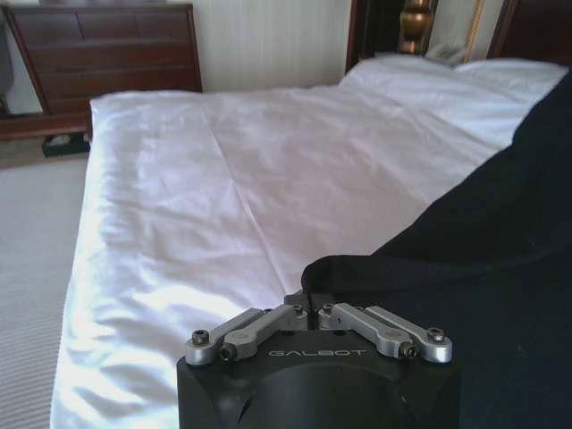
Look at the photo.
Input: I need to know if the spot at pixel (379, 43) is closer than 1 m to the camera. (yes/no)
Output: no
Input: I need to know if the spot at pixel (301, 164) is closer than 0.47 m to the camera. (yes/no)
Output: no
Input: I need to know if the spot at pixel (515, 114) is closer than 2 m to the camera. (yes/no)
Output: yes
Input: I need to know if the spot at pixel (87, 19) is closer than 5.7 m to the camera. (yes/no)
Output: yes
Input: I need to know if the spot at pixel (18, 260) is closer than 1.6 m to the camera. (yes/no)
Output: yes
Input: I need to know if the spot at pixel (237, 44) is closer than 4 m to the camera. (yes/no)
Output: yes
